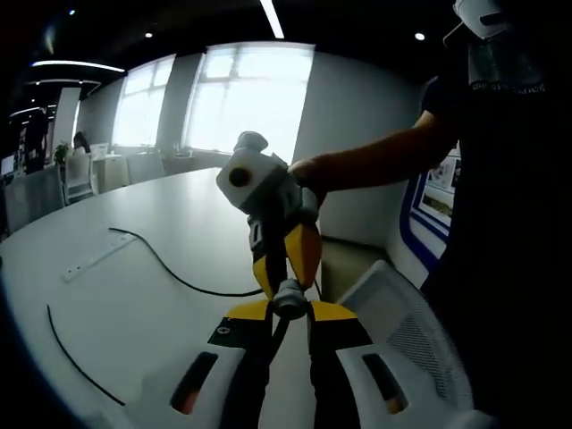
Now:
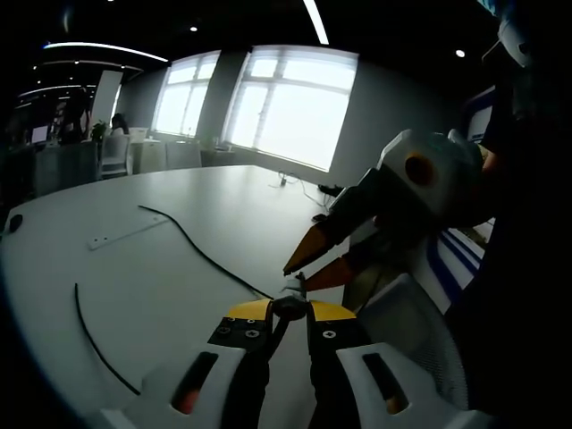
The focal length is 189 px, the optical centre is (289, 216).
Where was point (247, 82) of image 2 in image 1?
[203, 84]
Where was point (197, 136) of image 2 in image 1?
[158, 144]
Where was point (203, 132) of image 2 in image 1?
[163, 140]
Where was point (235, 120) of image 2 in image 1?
[193, 123]
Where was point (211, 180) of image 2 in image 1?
[175, 190]
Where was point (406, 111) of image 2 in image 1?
[365, 96]
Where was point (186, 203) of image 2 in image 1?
[152, 217]
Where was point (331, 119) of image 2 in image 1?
[289, 111]
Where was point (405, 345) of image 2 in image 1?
[391, 332]
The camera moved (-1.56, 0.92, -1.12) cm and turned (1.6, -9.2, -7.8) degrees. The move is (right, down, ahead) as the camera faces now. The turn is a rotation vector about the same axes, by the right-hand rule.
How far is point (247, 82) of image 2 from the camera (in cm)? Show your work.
In image 1: (203, 84)
Lens distortion: too large to triangulate
Depth by eye ≈ 253.5 cm
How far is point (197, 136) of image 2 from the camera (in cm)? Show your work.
In image 1: (158, 144)
Lens distortion: too large to triangulate
Depth by eye ≈ 303.9 cm
